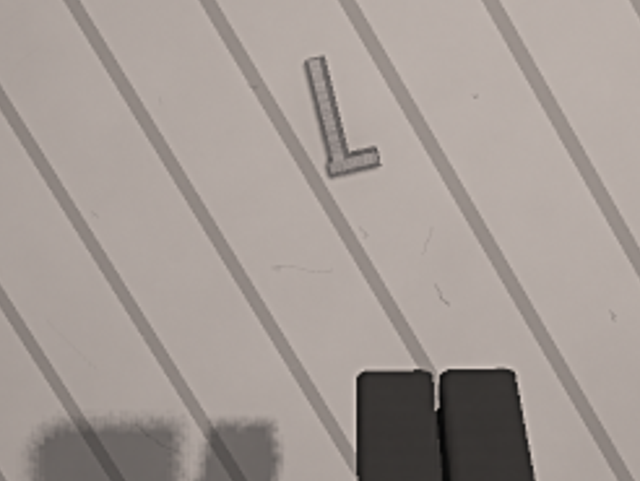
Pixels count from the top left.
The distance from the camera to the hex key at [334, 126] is 36.8cm.
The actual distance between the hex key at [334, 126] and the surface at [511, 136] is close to 7.0cm.
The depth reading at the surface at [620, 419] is 38.0cm.
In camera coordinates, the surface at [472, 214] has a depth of 37.3cm.
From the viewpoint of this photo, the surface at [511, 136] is 36.5cm away.
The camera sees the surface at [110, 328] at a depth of 40.6cm.
